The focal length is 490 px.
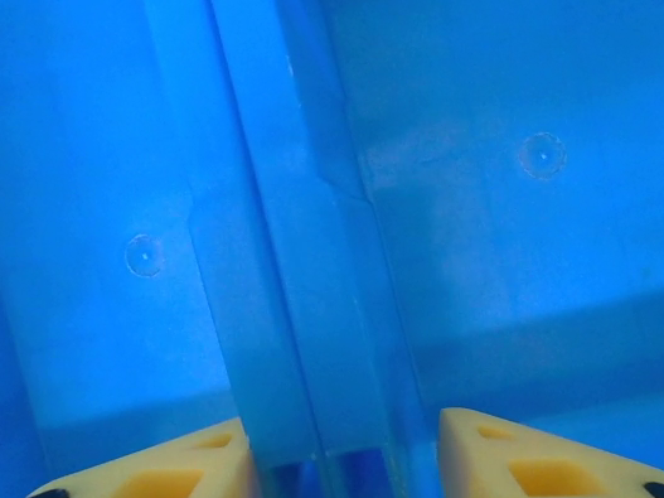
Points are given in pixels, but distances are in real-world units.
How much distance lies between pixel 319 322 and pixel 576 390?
10.6 cm

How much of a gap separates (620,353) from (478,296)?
0.154 feet

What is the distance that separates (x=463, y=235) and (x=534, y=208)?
0.02m

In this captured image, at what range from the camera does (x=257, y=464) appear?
77 mm

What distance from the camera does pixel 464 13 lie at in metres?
0.14

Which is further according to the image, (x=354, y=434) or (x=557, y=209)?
(x=557, y=209)

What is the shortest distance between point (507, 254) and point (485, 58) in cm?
5.8

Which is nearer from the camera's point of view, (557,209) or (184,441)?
(184,441)

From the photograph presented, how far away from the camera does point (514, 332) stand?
0.15 meters

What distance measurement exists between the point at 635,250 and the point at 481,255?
0.04 m

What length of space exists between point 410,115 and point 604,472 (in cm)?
10.6

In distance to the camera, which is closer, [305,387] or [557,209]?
[305,387]

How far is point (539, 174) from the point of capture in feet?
0.46

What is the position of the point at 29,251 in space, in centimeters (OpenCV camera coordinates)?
(-10.3, 0.1, 17.1)

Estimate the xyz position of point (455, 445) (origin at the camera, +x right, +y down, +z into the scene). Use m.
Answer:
(0.020, 0.032, 0.078)

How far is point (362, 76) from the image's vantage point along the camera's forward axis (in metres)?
0.14

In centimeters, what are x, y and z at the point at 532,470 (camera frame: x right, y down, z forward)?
(2.9, 3.2, 7.0)

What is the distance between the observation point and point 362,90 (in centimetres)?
14.4

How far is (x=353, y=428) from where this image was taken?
8.2 cm

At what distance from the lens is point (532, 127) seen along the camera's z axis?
14.1 centimetres

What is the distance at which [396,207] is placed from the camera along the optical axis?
0.14 m
